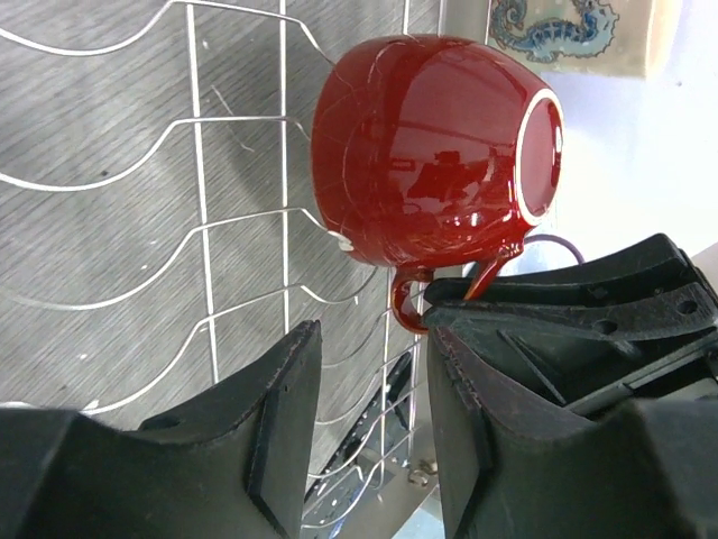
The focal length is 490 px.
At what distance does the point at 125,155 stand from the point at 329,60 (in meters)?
0.131

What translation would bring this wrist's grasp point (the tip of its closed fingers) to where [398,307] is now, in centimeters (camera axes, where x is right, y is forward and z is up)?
(1.6, 8.9, 0.0)

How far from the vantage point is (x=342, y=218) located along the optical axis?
202 mm

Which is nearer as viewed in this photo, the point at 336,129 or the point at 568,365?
the point at 336,129

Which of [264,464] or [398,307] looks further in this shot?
[398,307]

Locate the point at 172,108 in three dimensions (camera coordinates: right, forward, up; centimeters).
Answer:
(-8.1, 21.3, 7.0)

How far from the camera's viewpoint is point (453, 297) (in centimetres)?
23.7

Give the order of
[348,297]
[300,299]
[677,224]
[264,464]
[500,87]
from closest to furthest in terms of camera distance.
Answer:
1. [264,464]
2. [500,87]
3. [300,299]
4. [348,297]
5. [677,224]

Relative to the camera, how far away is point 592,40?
1.042ft

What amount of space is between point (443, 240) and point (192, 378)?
0.154m

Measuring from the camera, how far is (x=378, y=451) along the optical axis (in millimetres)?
410

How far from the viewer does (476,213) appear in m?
0.181

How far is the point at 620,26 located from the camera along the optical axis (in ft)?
0.995

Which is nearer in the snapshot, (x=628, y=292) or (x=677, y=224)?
(x=628, y=292)

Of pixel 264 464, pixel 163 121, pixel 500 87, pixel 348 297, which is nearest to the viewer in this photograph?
pixel 264 464

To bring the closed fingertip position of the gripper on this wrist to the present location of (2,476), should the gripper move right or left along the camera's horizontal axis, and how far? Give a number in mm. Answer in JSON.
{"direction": "left", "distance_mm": 28}

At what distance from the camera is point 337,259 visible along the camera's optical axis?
12.90 inches

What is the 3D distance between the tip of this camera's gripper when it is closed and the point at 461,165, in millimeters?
69

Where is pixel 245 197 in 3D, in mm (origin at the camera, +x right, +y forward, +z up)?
(-59, 255, 38)

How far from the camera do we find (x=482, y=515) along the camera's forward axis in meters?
0.068

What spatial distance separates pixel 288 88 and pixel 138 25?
0.271 feet

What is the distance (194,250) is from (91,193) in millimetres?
55

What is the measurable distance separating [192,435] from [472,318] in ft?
0.566

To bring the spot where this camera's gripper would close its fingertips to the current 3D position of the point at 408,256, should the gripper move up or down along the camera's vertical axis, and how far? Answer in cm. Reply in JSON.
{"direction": "up", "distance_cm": 2.4}

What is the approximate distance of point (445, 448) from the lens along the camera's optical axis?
0.102m

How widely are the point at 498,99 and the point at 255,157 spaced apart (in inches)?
5.23

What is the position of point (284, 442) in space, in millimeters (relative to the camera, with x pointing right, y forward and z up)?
(-14, 93, -33)
